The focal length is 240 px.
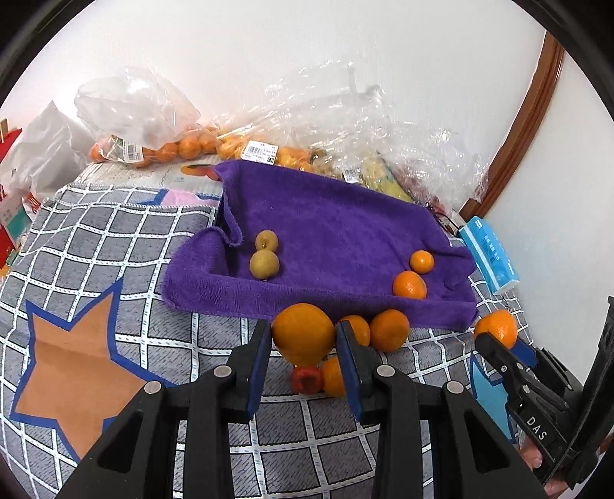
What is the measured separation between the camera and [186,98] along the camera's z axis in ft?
0.805

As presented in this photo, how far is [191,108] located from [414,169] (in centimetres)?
38.9

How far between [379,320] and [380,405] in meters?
0.141

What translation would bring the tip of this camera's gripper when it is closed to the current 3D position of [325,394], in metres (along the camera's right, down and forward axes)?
(0.019, 0.068, 0.039)

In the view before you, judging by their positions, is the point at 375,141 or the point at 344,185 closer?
the point at 344,185

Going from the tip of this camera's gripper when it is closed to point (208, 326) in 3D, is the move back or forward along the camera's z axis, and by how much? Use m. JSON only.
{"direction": "forward", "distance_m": 0.049}

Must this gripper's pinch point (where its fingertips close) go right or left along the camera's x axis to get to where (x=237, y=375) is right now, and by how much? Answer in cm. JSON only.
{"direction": "left", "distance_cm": 2.3}

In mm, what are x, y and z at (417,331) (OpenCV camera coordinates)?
(133, 75, 242)

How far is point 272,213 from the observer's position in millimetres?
289

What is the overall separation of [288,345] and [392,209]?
32.4cm

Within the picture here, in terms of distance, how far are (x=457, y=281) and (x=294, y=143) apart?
1.086ft

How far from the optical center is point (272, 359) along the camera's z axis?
0.580 feet

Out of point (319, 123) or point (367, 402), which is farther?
point (319, 123)

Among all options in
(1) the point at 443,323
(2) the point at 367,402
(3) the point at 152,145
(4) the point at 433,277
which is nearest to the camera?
(2) the point at 367,402

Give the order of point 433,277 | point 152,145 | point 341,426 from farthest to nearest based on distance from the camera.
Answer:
point 433,277 > point 152,145 > point 341,426

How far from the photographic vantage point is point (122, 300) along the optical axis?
15.8 cm

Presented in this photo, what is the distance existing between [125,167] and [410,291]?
445mm

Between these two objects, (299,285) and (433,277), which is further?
(433,277)

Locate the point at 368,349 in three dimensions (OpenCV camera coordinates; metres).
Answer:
(0.027, 0.035, 0.091)

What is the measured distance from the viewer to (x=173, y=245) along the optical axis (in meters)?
0.206

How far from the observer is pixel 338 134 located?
14.55 inches

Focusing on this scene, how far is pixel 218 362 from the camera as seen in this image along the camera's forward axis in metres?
0.162

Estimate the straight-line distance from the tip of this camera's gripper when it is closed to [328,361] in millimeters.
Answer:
59

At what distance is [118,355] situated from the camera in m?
0.130

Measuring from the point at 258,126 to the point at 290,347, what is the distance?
1.168 ft

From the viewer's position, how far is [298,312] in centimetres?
11.7

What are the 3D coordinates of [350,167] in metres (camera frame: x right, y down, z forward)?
(0.082, -0.169, 0.372)
